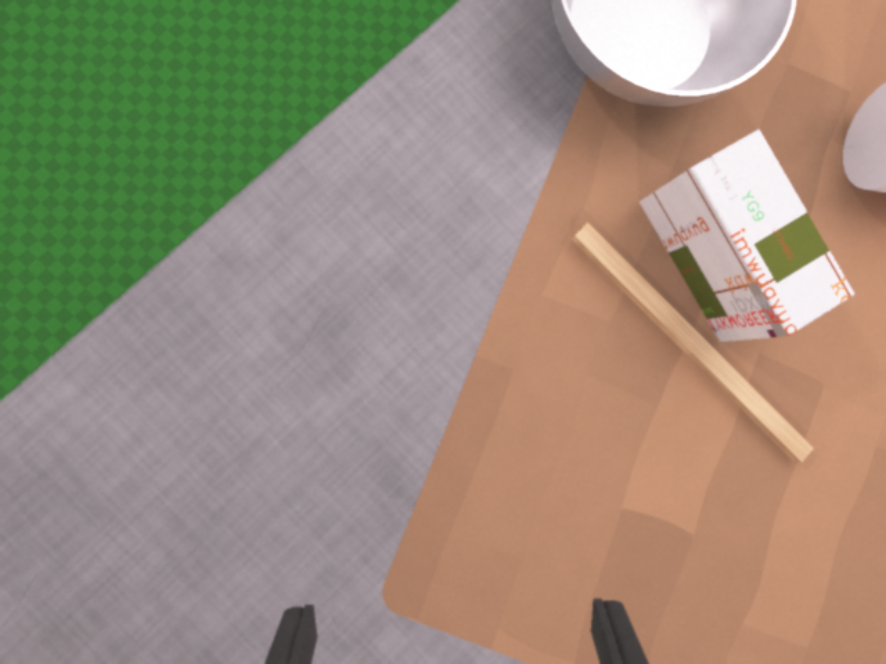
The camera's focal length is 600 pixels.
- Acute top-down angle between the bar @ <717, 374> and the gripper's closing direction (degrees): 46°
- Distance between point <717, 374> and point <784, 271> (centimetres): 6.9cm
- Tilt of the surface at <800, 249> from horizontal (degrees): 0°
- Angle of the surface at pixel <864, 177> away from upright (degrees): 0°
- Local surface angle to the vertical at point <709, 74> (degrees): 40°
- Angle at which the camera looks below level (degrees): 83°
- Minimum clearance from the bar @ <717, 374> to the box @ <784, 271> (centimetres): 0.8cm
